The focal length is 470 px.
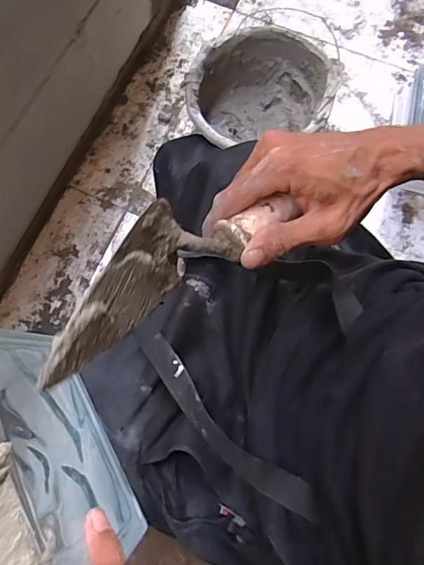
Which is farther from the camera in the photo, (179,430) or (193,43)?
(193,43)

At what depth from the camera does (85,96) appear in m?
0.702

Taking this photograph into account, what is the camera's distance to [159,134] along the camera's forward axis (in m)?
0.844

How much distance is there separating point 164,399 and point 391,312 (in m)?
0.216

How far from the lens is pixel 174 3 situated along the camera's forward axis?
2.930 ft

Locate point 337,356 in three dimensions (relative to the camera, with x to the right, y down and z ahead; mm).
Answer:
(100, 56, 419)

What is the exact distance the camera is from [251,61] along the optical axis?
0.774 meters

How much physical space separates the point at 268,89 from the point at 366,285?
19.09 inches

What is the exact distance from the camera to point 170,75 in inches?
34.46

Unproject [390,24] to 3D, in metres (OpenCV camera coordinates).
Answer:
(0.364, -0.532, 0.939)

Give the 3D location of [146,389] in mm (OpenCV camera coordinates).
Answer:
(-65, 96, 463)

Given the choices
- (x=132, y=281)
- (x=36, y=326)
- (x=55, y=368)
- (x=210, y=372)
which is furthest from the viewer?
(x=36, y=326)

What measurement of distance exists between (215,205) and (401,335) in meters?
0.169

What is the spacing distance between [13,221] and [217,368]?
0.422 m

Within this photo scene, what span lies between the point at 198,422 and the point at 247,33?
1.990ft

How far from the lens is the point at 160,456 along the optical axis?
0.451m

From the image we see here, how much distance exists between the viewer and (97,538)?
1.097 feet

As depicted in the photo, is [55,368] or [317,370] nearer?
[55,368]

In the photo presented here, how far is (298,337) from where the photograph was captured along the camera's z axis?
17.87 inches

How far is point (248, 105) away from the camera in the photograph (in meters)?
0.824

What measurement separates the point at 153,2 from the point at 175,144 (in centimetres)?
31.5

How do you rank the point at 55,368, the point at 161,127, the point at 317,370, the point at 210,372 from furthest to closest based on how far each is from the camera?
the point at 161,127 > the point at 210,372 > the point at 317,370 > the point at 55,368

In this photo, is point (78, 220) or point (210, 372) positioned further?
point (78, 220)
